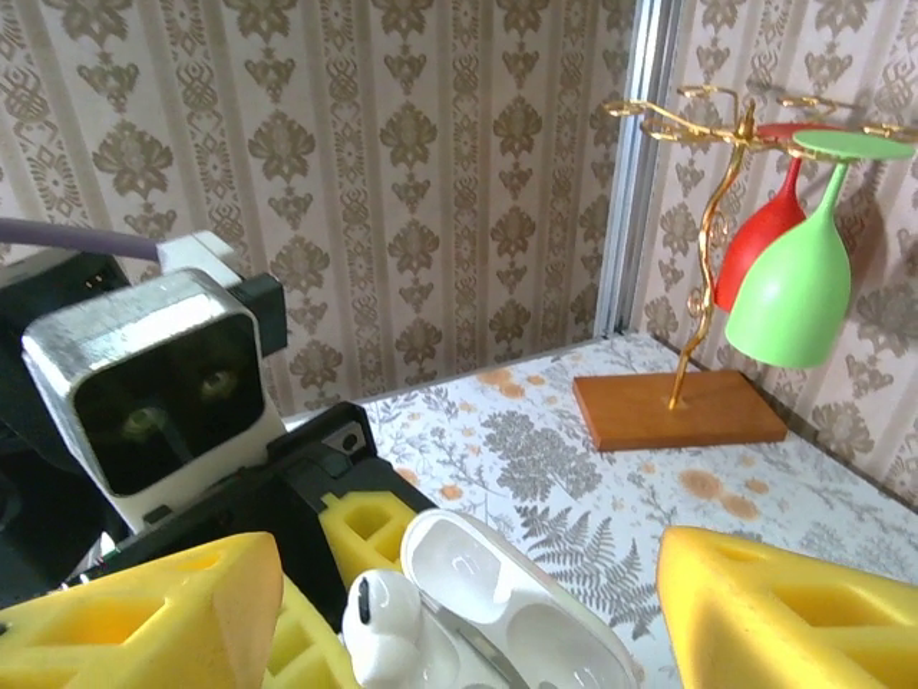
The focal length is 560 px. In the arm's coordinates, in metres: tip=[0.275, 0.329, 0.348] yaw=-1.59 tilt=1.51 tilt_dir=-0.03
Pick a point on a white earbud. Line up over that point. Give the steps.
White earbud: pixel (380, 625)
Spot straight below the gripper: below the image
Offset right in the image ≈ -0.018 m
Offset up in the image ≈ 0.011 m
Image right, in the arm's axes = (cos(yaw), sin(yaw)) = (cos(-1.59), sin(-1.59)) = (-0.019, -1.000)
Image up, in the arm's axes = (-sin(yaw), cos(yaw)) = (1.000, -0.019)
Move = offset right * image right + offset up * image up = -0.018 * (-0.019, -1.000) + 0.011 * (1.000, -0.019) = (0.011, 0.018) m
Target = tip + move = (0.275, 0.329) + (0.011, 0.018) = (0.286, 0.347) m
Distance to move = sqrt(0.011^2 + 0.018^2) = 0.021 m
Lined up already (within 0.02 m)? 0.021 >= 0.02, so no
